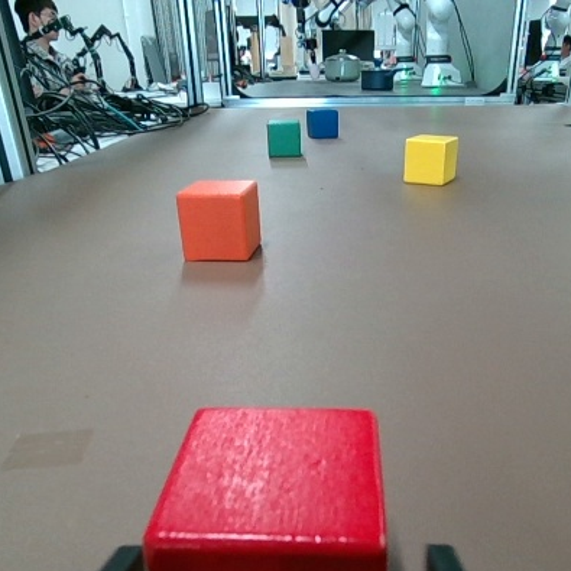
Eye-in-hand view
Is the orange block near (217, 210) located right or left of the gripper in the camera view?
Left
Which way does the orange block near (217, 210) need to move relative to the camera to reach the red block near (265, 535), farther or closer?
Closer
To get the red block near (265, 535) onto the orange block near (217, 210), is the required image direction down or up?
Up
